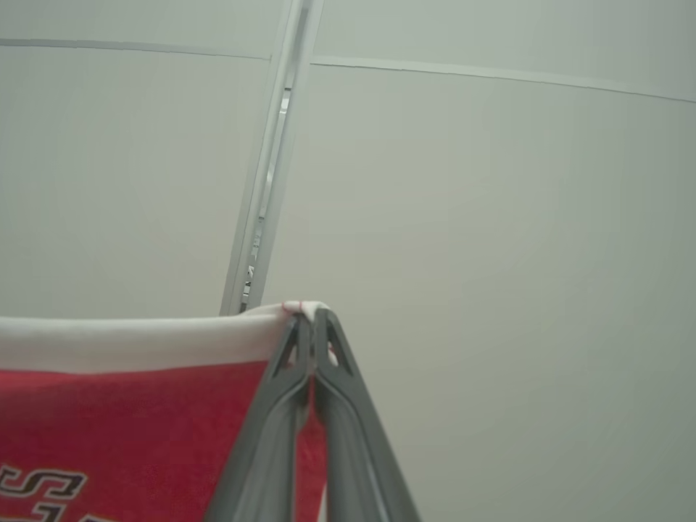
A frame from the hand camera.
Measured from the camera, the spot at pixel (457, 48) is 731 mm away.
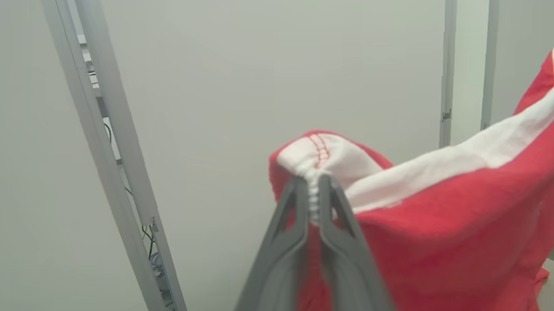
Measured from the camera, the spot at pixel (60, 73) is 470 mm away.
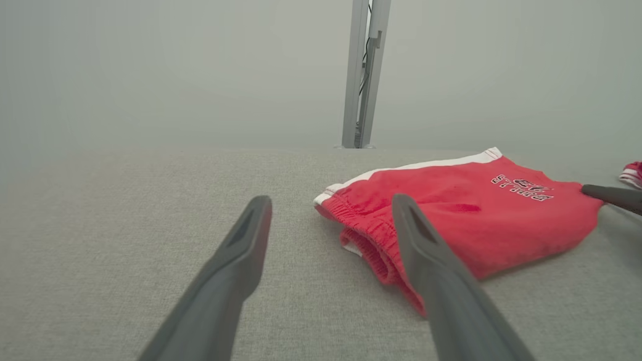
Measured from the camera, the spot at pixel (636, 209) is 252 mm away.
